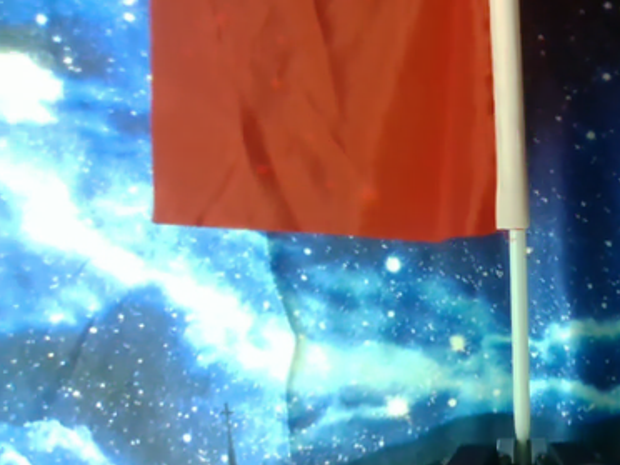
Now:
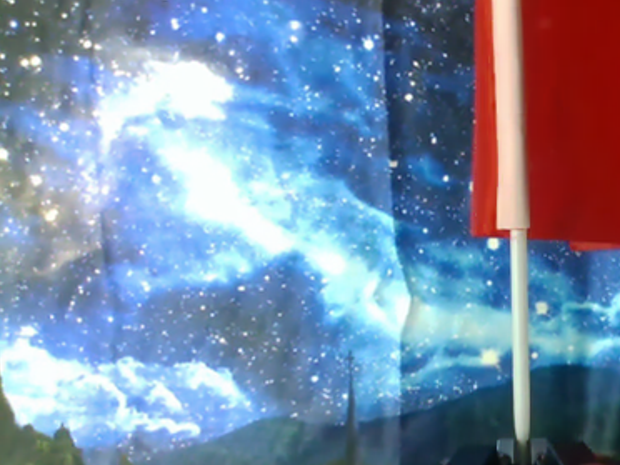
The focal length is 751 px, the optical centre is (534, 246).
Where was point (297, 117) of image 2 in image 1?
[141, 116]
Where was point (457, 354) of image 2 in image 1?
[356, 404]
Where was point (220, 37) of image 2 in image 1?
[42, 20]
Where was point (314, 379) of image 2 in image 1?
[186, 438]
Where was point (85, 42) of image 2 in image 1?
out of view
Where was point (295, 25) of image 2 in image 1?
[131, 0]
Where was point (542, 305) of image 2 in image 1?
[458, 340]
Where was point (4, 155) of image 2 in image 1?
out of view
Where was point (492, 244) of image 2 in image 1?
[392, 265]
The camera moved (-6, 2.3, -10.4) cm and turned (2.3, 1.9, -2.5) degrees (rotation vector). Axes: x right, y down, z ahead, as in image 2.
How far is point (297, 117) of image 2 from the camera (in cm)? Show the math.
Match in image 1: (141, 116)
Lens distortion: small
Corrected for the turn = (141, 116) rotated by (-2.3, -1.9, 2.5) degrees = (117, 127)
Shift in x = 117 - 297 = -180 px
Pixels from centre = 117 - 534 = -417 px
Depth = (focal length · move right - pixels from centre · move ahead) / shift = (751 · (-6) - (-417) · (-10.4)) / (-180) = (-4506 - 4336.8) / (-180) = -8842.8 / (-180) = 49.1 cm
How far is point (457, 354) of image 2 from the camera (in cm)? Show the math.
Match in image 1: (356, 404)
Lens distortion: small
Corrected for the turn = (356, 404) rotated by (-2.3, -1.9, 2.5) degrees = (320, 429)
Shift in x = 320 - 457 = -137 px
Pixels from centre = 320 - 534 = -214 px
Depth = (focal length · move right - pixels from centre · move ahead) / shift = (751 · (-6) - (-214) · (-10.4)) / (-137) = (-4506 - 2225.6) / (-137) = -6731.6 / (-137) = 49.1 cm
